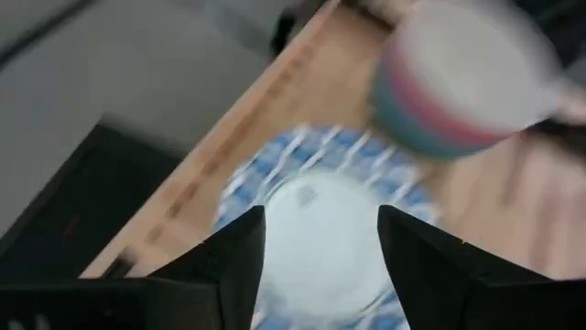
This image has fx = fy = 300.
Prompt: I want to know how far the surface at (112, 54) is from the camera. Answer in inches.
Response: 56.0 in

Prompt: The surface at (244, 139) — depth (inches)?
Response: 12.4 in

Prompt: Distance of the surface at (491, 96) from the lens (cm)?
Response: 25.7 cm

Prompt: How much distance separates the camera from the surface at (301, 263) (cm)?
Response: 26.3 cm

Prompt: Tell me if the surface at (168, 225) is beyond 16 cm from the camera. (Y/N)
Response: Y

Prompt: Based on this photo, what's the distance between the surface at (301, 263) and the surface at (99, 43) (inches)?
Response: 65.5 in

